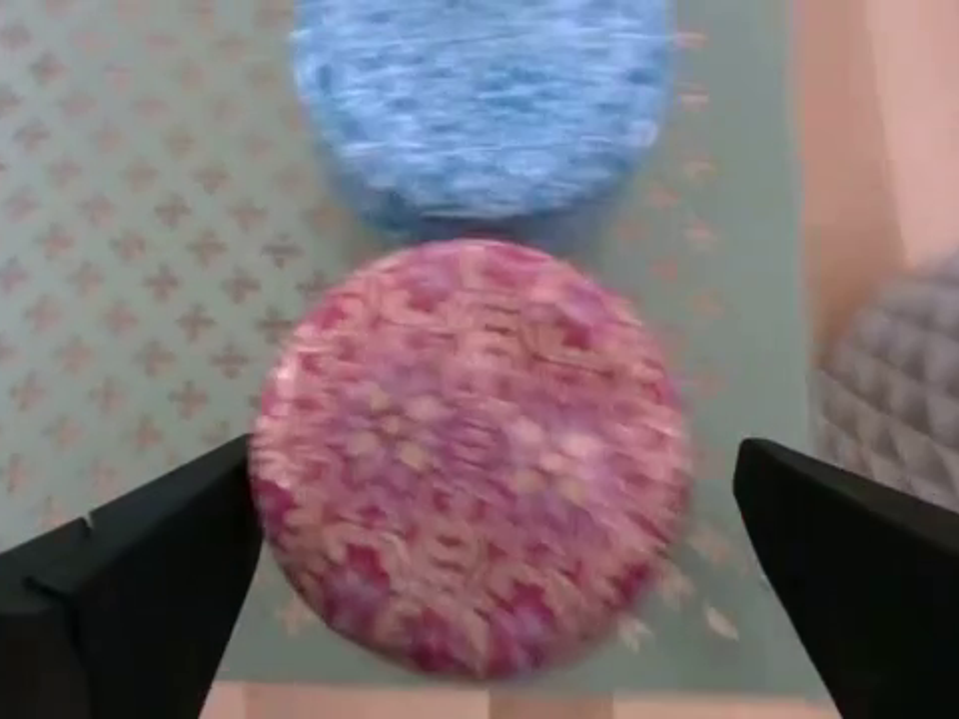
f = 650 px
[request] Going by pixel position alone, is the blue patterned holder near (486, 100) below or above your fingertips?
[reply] Above.
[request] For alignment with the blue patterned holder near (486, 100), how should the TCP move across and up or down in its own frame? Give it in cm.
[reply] Left: 0.5 cm / up: 5.8 cm.
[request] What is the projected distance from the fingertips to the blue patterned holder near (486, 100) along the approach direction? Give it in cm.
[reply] 1.3 cm.
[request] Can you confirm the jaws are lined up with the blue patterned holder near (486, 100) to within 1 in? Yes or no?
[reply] No.
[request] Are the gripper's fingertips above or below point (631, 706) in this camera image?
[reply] Above.
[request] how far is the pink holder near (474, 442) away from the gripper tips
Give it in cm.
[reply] 2.2 cm.
